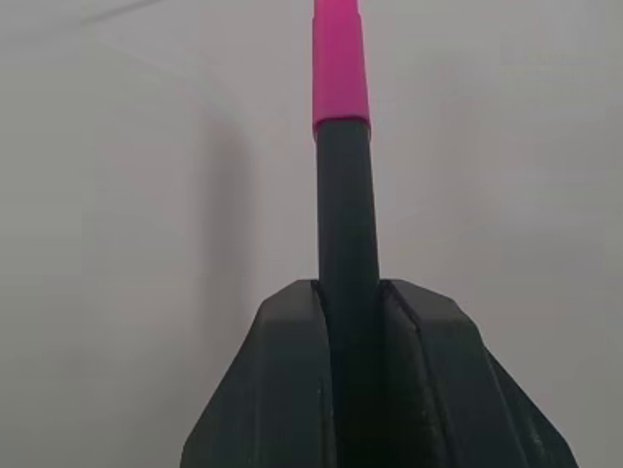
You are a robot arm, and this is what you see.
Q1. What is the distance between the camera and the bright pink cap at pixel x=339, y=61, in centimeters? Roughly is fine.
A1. 11

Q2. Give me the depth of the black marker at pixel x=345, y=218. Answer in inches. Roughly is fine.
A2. 4

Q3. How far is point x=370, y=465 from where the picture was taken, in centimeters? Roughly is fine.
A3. 8

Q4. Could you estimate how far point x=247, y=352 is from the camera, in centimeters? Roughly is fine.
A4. 8

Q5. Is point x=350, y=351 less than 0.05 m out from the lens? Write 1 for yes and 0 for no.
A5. 0

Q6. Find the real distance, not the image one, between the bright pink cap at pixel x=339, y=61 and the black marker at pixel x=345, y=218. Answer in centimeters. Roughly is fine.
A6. 3

